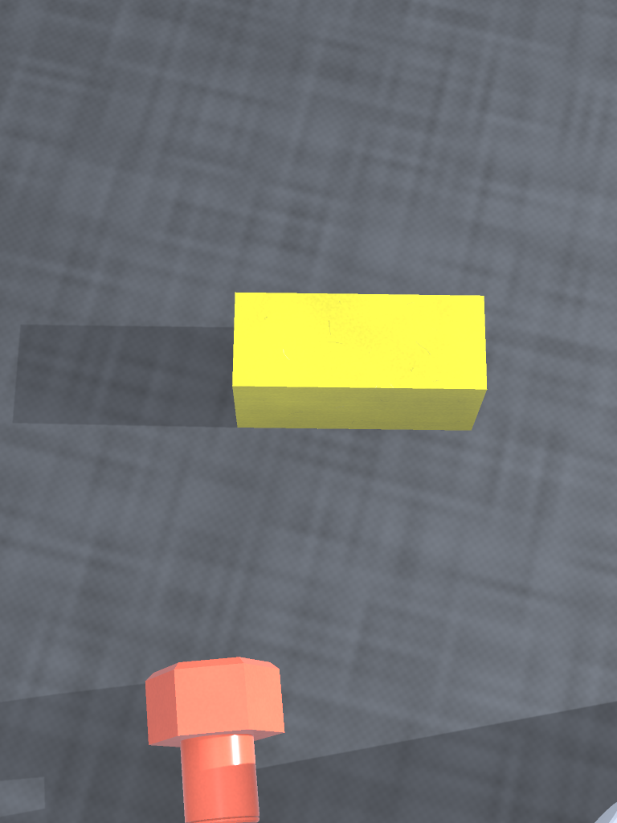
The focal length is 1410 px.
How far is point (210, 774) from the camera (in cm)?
36.0
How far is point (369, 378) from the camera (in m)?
0.383
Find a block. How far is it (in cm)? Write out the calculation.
Position in the image: (358, 361)
Edges: (233, 359), (485, 363)
Size in pixels = √((485 − 233)² + (363 − 359)²) = 252 px
Real size ≈ 6.9 cm
Depth = focal length × real size ÷ size in pixels = 1410 × 6.9 ÷ 252 = 38.6 cm
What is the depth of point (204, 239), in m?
0.436
